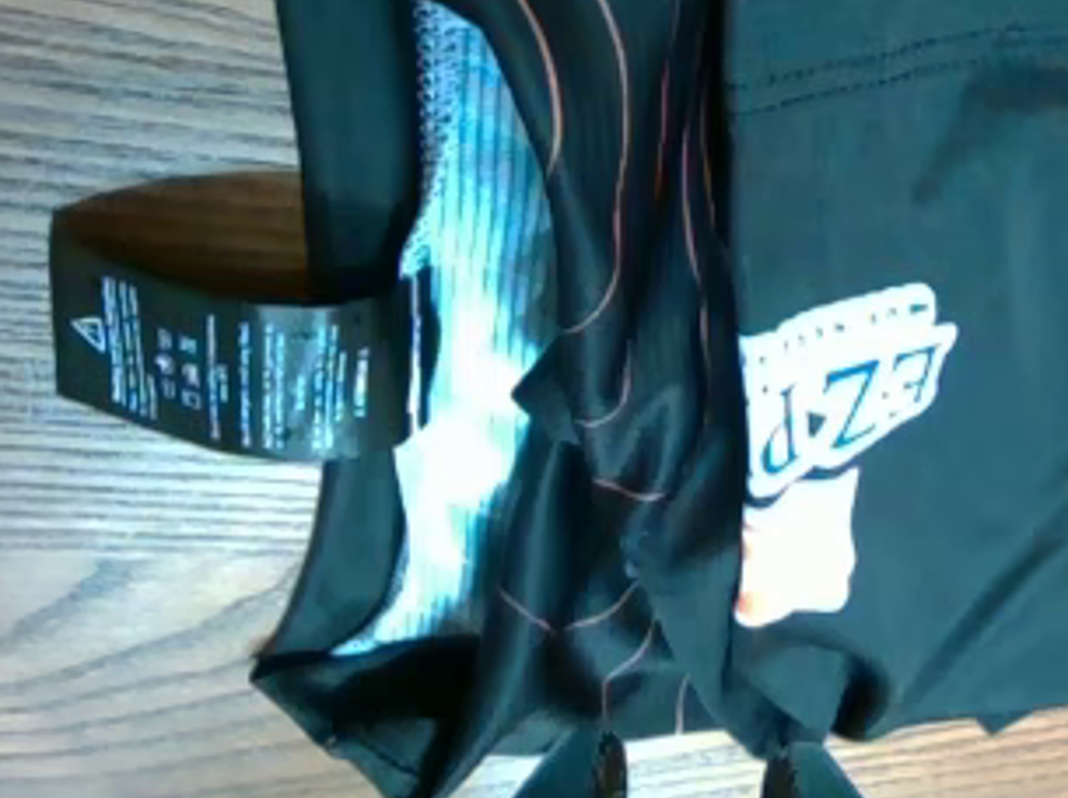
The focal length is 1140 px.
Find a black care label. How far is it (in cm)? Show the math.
Location: (264, 379)
Opposite edges: (57, 329), (421, 378)
Size in the image = sqrt((421 - 57)^2 + (378 - 329)^2) = 367 px
True size ≈ 5.0 cm
Distance = focal length * true size / size in the image = 1140 * 5.0 / 367 = 15.5 cm
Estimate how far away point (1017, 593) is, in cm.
22.2
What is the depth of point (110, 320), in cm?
15.6
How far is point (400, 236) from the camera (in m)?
0.163
